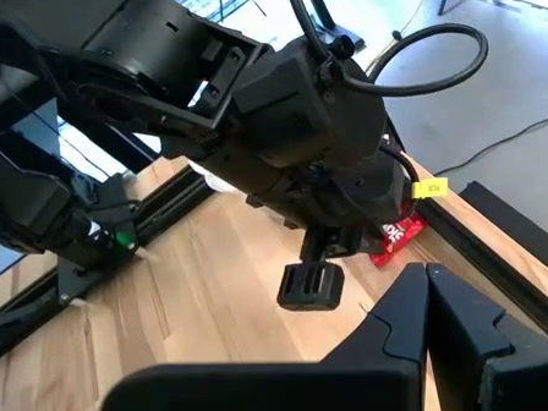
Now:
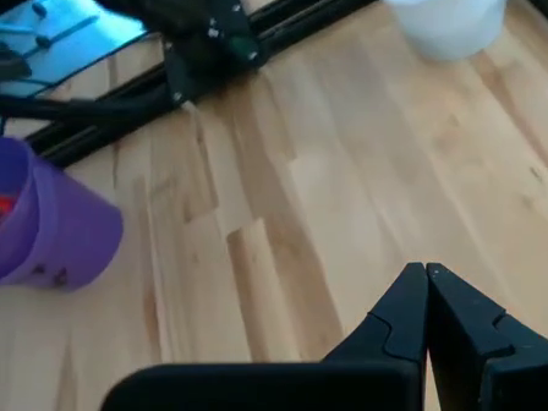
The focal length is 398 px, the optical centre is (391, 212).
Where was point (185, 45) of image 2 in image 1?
[66, 252]
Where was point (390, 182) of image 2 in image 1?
[248, 340]
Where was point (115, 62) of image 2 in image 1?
[18, 271]
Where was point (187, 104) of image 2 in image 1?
[76, 301]
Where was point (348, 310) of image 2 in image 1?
out of view
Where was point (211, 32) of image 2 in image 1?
[91, 235]
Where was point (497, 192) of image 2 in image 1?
[334, 329]
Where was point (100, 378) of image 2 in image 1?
out of view
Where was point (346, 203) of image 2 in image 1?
hidden
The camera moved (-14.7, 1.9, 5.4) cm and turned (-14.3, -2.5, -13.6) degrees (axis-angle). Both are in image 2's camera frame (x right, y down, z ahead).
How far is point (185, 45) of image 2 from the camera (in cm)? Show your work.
In image 1: (66, 252)
Lens distortion: too large to triangulate
Estimated depth ≈ 46.6 cm
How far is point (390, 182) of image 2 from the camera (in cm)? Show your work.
In image 1: (248, 340)
Lens distortion: small
With the camera's turn undone = (248, 340) rotated by (14.3, 2.5, 13.6) degrees = (259, 204)
Parallax in x = 259 - 390 = -131 px
Pixels from centre = 259 - 391 = -132 px
Depth = (focal length * move right - pixels from centre * move ahead) / parallax = (398 * (-14.7) - (-132) * 5.4) / (-131) = (-5850.6 - (-712.8)) / (-131) = -5137.8 / (-131) = 39.2 cm
